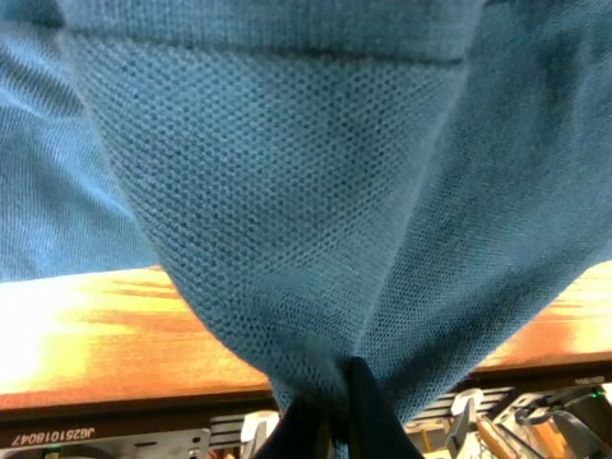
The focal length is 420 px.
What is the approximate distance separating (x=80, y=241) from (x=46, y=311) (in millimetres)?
90

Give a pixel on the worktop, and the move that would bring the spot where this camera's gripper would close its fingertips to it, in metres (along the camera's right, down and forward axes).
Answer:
(75, 364), offset (-0.151, 0.050, 0.176)

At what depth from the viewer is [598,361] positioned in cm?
44.9

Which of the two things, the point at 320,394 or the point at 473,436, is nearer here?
the point at 320,394

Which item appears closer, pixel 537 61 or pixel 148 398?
pixel 537 61

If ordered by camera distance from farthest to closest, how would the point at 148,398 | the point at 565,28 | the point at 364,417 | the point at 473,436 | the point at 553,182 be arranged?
1. the point at 473,436
2. the point at 148,398
3. the point at 553,182
4. the point at 565,28
5. the point at 364,417

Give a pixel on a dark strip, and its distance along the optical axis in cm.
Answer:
[56, 437], 28.5 cm

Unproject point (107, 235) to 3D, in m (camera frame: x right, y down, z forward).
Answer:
(-0.080, 0.002, 0.175)

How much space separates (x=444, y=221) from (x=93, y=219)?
0.454 ft

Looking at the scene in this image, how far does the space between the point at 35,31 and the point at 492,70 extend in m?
0.15

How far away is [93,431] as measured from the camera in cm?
29.1

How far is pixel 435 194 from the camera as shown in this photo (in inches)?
6.25

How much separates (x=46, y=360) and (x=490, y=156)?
27.5 cm

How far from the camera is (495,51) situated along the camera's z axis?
0.16 m

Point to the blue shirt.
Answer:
[356,191]

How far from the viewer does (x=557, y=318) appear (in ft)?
1.16

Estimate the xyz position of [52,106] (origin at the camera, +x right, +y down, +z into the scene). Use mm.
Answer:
(-74, -36, 127)

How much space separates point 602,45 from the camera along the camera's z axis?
16.6cm

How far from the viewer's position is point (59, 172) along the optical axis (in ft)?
0.52

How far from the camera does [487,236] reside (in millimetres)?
169
